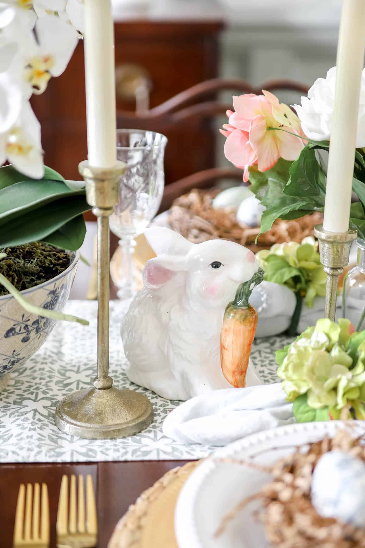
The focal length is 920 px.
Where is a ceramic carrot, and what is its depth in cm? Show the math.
Location: (239, 332)
Edges: (231, 384), (260, 268)
Span in pixels = sqrt((260 - 231)^2 + (384 - 268)^2) = 120 px
Real span ≈ 9.4 cm
Distance from the camera = focal length * real span / span in pixels = 920 * 9.4 / 120 = 72.1 cm
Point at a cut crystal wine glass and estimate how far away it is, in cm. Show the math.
Location: (137, 193)
Edges: (123, 298), (145, 131)
Span in pixels = sqrt((145 - 123)^2 + (298 - 131)^2) = 168 px
Real span ≈ 17.6 cm
Distance from the camera = focal length * real span / span in pixels = 920 * 17.6 / 168 = 96.4 cm
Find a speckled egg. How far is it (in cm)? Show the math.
Location: (231, 197)
Edges: (212, 204), (250, 190)
Span in pixels = sqrt((250 - 212)^2 + (204 - 190)^2) = 40 px
Real span ≈ 5.5 cm
Distance from the camera = focal length * real span / span in pixels = 920 * 5.5 / 40 = 126.5 cm
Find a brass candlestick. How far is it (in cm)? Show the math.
Location: (103, 397)
Edges: (103, 169), (103, 439)
Span in pixels = 439 - 169 = 270 px
Real span ≈ 20.8 cm
Distance from the camera = focal length * real span / span in pixels = 920 * 20.8 / 270 = 70.9 cm
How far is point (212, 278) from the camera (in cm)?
72.4
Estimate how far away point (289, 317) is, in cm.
88.6
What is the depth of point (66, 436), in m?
0.710
